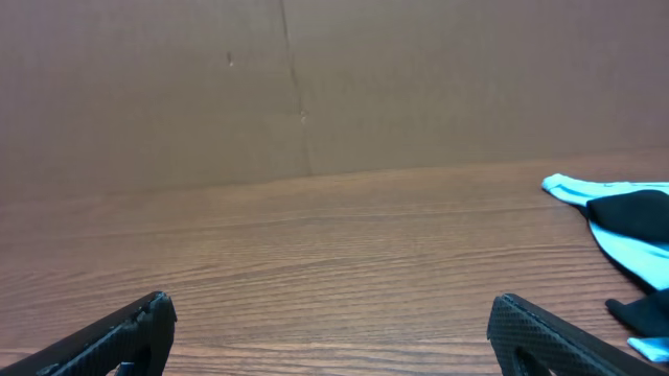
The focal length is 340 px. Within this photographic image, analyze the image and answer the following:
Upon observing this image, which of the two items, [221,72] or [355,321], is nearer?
[355,321]

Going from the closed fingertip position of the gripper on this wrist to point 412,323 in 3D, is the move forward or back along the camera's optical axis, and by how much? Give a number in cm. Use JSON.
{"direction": "forward", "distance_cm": 21.7}

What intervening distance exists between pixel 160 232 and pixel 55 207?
32.3 cm

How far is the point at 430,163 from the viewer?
0.617 m

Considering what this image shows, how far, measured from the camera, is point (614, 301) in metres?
0.297

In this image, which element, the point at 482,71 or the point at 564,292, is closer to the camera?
the point at 564,292

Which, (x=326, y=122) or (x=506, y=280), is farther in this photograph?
(x=326, y=122)

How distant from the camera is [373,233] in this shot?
0.452 metres

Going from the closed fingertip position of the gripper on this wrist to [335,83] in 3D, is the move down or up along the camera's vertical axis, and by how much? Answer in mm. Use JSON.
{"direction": "up", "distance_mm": 208}

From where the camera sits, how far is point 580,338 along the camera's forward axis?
0.065 m

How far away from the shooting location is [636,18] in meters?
0.498

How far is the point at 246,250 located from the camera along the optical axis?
455mm

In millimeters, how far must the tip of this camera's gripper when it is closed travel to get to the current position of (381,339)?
234

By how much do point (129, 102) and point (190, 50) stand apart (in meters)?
0.156

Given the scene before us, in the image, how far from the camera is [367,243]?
432 mm

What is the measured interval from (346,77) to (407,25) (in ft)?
0.399

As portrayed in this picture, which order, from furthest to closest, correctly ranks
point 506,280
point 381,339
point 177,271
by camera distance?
point 177,271, point 506,280, point 381,339

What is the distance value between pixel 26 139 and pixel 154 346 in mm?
791

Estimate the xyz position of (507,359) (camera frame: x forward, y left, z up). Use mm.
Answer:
(86, -45, -45)

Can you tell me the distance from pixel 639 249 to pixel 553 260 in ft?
0.261

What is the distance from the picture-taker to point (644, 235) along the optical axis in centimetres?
35.8

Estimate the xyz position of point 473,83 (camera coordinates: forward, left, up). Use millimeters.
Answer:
(552, -231, 170)

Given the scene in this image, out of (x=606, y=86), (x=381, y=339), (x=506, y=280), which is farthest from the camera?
(x=606, y=86)

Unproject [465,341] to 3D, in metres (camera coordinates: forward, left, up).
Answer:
(0.288, -0.114, -0.132)

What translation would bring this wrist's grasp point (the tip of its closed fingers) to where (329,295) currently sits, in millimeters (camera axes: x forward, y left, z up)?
(265, 2, -80)

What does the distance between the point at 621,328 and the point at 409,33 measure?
1.476 ft

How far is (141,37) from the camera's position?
0.550 metres
